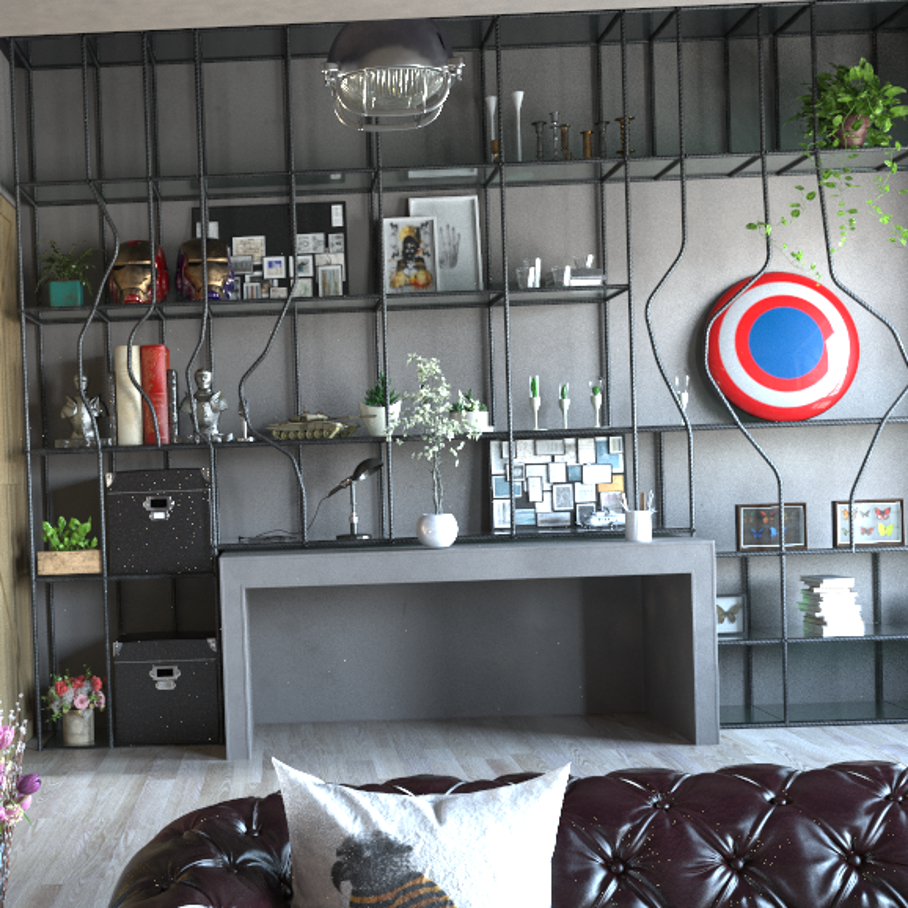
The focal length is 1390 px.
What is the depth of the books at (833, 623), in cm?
649.6
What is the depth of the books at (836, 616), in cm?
649.5
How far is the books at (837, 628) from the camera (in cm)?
649.5
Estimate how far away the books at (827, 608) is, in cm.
650.4
